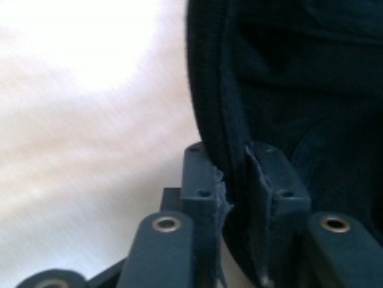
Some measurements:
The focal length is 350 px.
The range from the camera to the spot at pixel (30, 134) is 14.0 cm.
Depth-wise, of the spot at pixel (371, 253) and the spot at pixel (94, 5), the nearer is the spot at pixel (371, 253).
Of the spot at pixel (167, 97) and the spot at pixel (274, 199), the more remote from the camera is the spot at pixel (167, 97).
